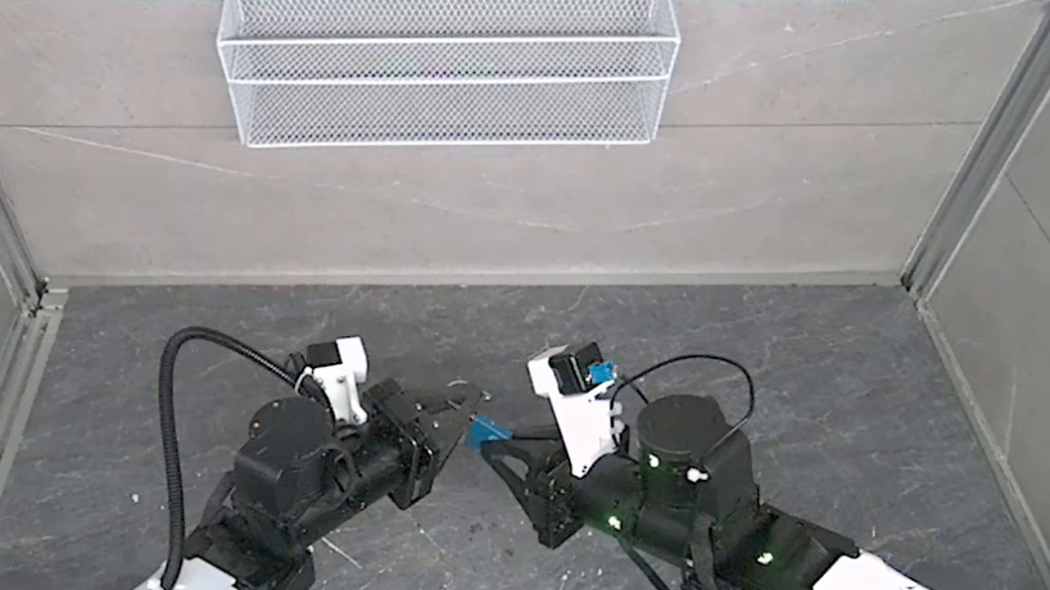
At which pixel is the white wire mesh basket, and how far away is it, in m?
(295, 77), 0.956 m
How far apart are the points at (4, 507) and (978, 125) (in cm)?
119.3
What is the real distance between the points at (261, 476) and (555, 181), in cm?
67.7
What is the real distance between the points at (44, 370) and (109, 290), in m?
0.141
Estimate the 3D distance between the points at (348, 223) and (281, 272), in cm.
13.0
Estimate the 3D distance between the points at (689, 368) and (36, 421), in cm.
78.2
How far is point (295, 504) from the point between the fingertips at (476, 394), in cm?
20.3
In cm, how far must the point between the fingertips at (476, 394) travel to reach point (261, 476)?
23.5
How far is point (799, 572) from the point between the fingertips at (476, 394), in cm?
29.9
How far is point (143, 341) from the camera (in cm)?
116.9
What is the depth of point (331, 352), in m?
0.775
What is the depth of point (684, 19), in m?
0.988
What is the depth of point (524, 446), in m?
0.716
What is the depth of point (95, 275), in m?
1.265
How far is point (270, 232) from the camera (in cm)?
120.2
